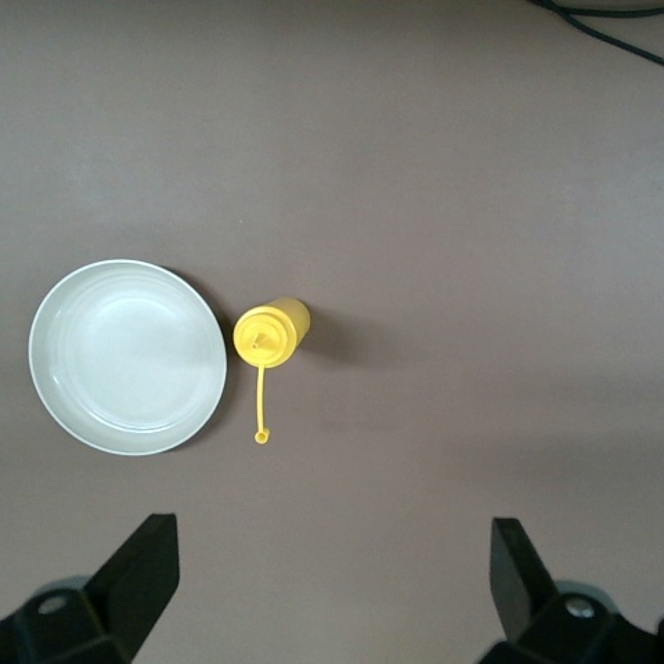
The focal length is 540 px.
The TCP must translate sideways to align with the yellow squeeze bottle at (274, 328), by 6.1 cm left.
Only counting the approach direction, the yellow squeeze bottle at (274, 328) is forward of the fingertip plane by 24.0 cm.
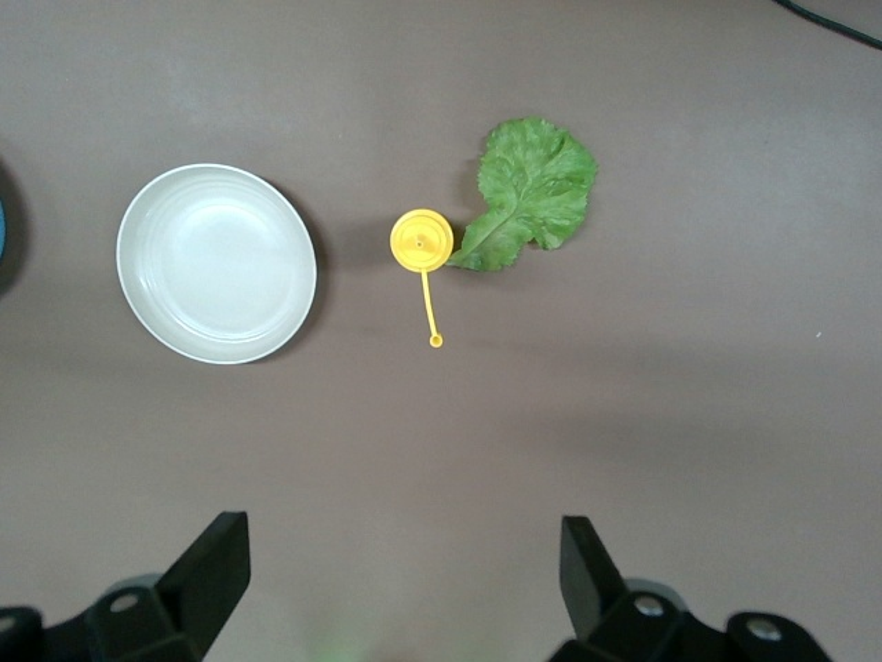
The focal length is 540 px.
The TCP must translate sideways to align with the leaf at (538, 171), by 10.5 cm right.
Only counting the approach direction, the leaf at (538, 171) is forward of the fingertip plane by 37.2 cm.
